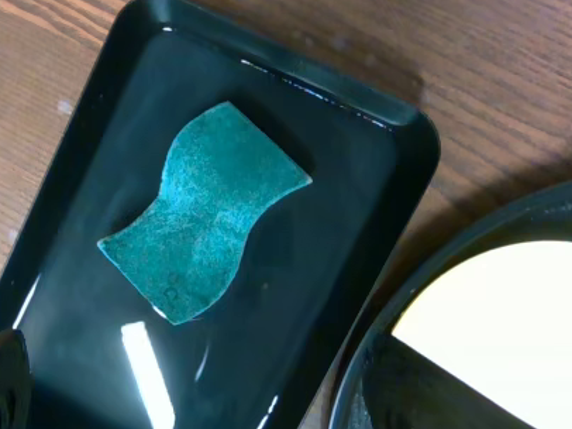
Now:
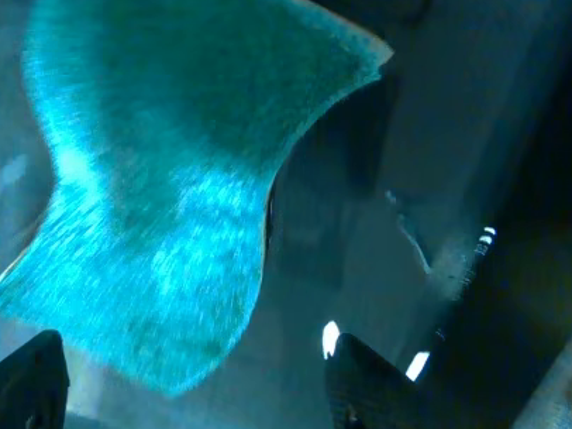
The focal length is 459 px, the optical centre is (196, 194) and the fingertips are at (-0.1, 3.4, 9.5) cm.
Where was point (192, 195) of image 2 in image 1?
[222, 215]
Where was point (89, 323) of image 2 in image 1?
[146, 271]
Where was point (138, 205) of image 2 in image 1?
[197, 213]
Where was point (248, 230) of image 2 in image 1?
[239, 241]
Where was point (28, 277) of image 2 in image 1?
[125, 239]
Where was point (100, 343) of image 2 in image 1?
[148, 283]
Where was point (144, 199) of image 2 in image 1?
[202, 211]
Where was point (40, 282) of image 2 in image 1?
[130, 243]
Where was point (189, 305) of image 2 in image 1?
[201, 272]
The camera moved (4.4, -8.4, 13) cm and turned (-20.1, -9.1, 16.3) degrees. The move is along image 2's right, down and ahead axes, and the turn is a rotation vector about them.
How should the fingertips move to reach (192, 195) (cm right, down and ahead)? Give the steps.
Match in image 1: (222, 215)
Lens distortion: small
Without the rotation = (222, 215) rotated by (20.1, 9.1, -16.3) degrees = (281, 30)
Shift in y = 30 − 195 = -165 px
Pixels from centre = 30 − 194 = -164 px
Depth = (focal length × move down − pixels from centre × move ahead) ÷ shift = (459 × (-8.4) − (-164) × 13) ÷ (-165) = (-3855.6 − (-2132)) ÷ (-165) = -1723.6 ÷ (-165) = 10.4 cm
Right of the camera = (x − centre x) × depth ÷ focal length = (192 − 196) × 10.4 ÷ 459 = -0.1 cm
Down from the camera = (y − centre y) × depth ÷ focal length = (195 − 194) × 10.4 ÷ 459 = 0.0 cm
From the fingertips = (right, down, depth) − fingertips = (-0.1, 0.0, 10.4) − (-0.1, 3.4, 9.5) = (0.0, -3.4, 0.9) cm
Between the fingers? no
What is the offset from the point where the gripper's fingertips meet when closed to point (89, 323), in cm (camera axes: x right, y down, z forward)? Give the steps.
Match in image 1: (146, 271)
Lens distortion: small
Without the rotation = (146, 271) rotated by (20.1, 9.1, -16.3) degrees = (219, 111)
Shift in y = 111 − 323 = -212 px
Pixels from centre = 111 − 194 = -83 px
Depth = (focal length × move down − pixels from centre × move ahead) ÷ shift = (459 × (-8.4) − (-83) × 13) ÷ (-212) = (-3855.6 − (-1079)) ÷ (-212) = -2776.6 ÷ (-212) = 13.1 cm
Right of the camera = (x − centre x) × depth ÷ focal length = (89 − 196) × 13.1 ÷ 459 = -3.1 cm
Down from the camera = (y − centre y) × depth ÷ focal length = (323 − 194) × 13.1 ÷ 459 = 3.7 cm
From the fingertips = (right, down, depth) − fingertips = (-3.1, 3.7, 13.1) − (-0.1, 3.4, 9.5) = (-3.0, 0.3, 3.6) cm
Between the fingers? no
